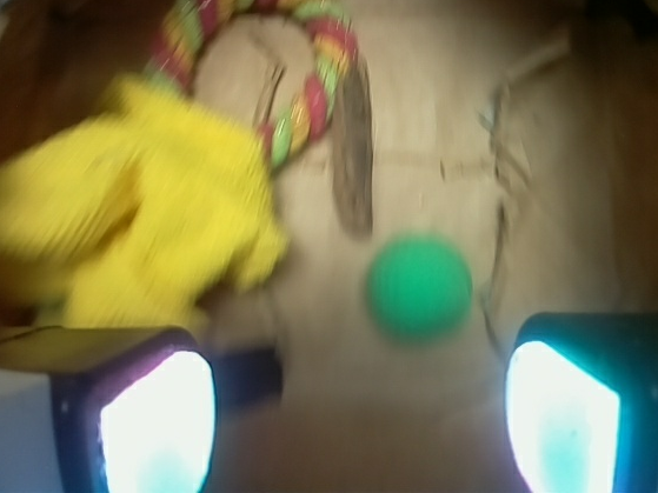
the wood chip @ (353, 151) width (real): 1.8cm
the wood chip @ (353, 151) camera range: 16.2cm
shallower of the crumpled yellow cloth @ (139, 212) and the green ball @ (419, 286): the crumpled yellow cloth
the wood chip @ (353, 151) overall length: 7.1cm
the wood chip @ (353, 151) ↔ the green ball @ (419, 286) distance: 6.1cm
